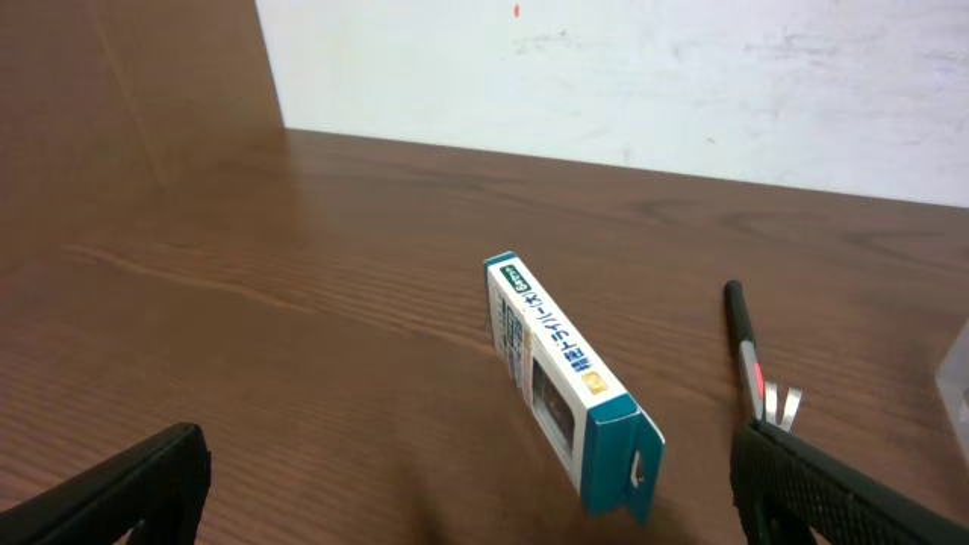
Is the box at pixel (603, 433) within 0.04 meters of the gripper's line of approach?
Options: No | Yes
Answer: No
How far must the end effector move forward until its tips are level with the box at pixel (603, 433)?
Options: 0.086 meters | 0.316 meters | 0.045 meters | 0.165 meters
Answer: 0.086 meters
